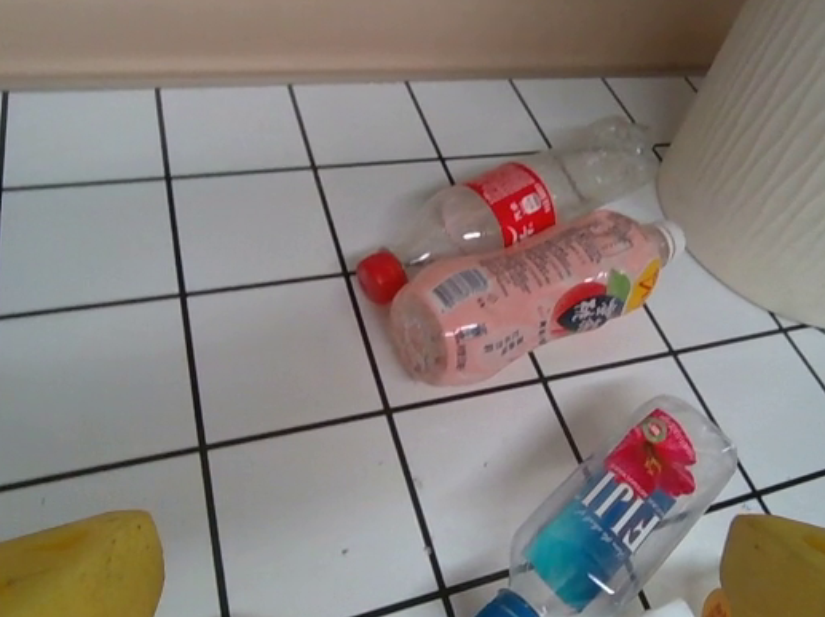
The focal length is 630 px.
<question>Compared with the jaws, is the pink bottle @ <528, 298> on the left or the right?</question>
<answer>Right.</answer>
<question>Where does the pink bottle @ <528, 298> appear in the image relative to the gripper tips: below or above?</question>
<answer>Above.</answer>
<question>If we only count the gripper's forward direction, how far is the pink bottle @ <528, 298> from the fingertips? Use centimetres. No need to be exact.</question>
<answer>Around 25 cm.</answer>
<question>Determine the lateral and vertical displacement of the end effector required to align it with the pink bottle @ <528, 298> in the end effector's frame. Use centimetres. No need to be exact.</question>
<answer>5 cm to the right, 8 cm down.</answer>
